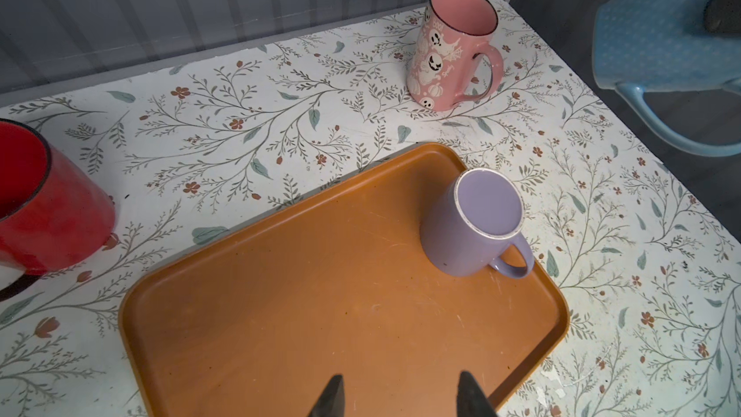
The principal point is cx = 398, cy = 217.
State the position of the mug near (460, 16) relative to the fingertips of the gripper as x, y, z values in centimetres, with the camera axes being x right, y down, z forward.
(7.9, -30.1, 29.7)

